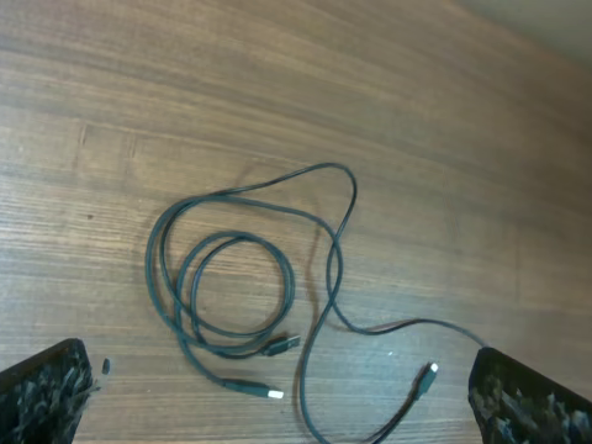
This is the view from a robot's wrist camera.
[request] Estimate the camera's range to point (540, 308). (Unit: inches) Tell me briefly.
[reply] Maybe 19.1 inches.
[request] Under 8.7 inches from the camera, point (390, 267)?
[reply] No.
[request] Quick sanity check: point (244, 341) more than 30 inches out from the camera?
[reply] No.
[request] how far between point (212, 75) and point (390, 267)
(Unit: inches) Tell me briefly.
[reply] Close to 9.7 inches.
